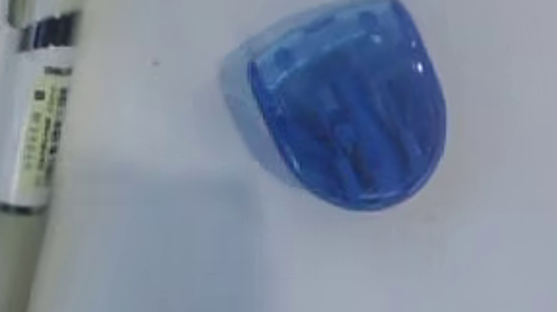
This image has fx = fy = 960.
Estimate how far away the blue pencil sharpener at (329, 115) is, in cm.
19.4
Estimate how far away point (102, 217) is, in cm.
20.9
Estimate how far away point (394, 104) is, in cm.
19.4
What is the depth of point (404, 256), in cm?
21.9
